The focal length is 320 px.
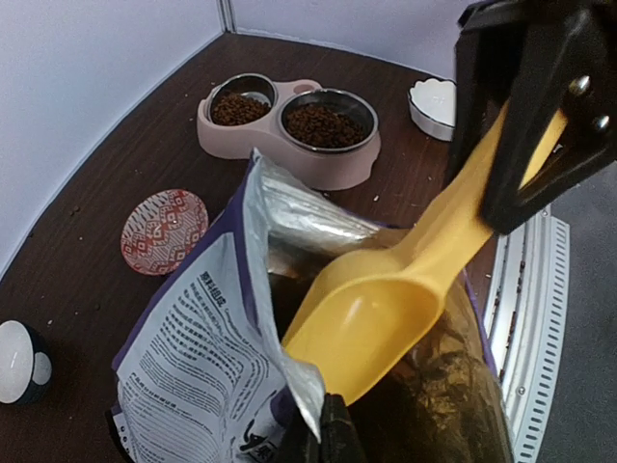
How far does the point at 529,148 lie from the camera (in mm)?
93

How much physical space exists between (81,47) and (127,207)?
0.325 meters

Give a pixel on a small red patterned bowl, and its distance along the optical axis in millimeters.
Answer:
(165, 231), 399 millimeters

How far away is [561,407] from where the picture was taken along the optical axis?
0.951 feet

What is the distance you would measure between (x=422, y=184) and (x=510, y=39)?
0.360m

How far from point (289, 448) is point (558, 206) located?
0.558 meters

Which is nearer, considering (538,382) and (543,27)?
(543,27)

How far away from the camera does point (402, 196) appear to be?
0.441 meters

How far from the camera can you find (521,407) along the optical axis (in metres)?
0.298

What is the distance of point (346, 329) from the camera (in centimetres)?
13.7

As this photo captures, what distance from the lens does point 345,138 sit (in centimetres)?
43.1

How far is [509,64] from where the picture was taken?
0.373 ft

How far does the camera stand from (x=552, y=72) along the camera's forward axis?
7.5cm

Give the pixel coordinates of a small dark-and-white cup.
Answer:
(17, 362)

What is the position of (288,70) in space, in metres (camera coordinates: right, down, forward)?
(-0.057, -0.345, 0.594)

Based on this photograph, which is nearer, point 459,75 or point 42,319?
point 459,75

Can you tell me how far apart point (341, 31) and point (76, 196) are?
66.4 centimetres

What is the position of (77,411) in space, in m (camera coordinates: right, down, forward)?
(-0.304, 0.215, 0.295)

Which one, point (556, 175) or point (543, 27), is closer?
point (543, 27)
